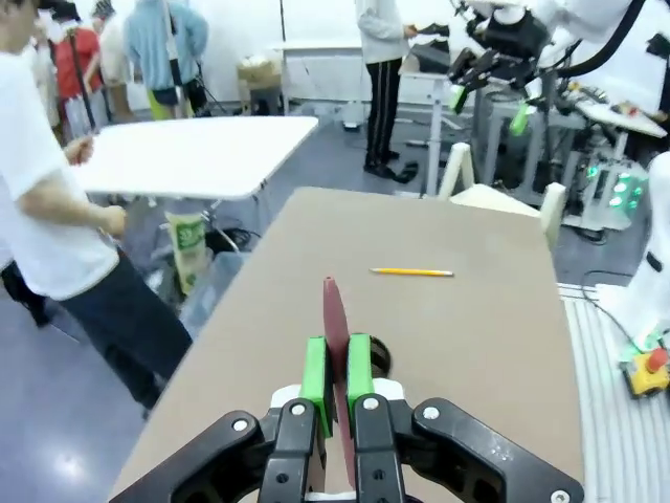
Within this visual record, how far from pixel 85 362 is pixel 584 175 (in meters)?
3.286

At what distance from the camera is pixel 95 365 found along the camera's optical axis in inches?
64.50

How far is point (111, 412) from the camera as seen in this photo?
144.3 cm

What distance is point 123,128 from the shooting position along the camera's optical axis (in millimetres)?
1538

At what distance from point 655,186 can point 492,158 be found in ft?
5.596

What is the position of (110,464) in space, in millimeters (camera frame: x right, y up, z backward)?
(-962, -859, -1245)

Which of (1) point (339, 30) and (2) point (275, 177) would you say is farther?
(1) point (339, 30)

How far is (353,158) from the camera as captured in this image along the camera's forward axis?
10.163ft

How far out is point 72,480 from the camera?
1.162 meters

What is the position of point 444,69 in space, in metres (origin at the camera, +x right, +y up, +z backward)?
(0.612, 1.098, -1.926)

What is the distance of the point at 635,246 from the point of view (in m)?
2.068

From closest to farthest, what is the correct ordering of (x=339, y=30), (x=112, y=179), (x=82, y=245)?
(x=82, y=245), (x=112, y=179), (x=339, y=30)

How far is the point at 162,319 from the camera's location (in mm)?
1058

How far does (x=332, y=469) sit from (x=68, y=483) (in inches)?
60.66

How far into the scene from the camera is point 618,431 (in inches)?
20.50

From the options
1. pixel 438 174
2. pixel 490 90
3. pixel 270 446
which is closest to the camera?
pixel 270 446

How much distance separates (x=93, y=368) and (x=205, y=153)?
1.305 meters

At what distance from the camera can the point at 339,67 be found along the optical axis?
3.831 m

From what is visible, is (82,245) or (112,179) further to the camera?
(112,179)

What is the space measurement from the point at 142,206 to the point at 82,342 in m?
1.394

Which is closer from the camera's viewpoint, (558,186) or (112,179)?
(558,186)

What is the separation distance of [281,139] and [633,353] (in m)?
1.164

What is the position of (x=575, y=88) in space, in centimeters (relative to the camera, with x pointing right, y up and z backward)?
(169.3, 123.2, -213.2)
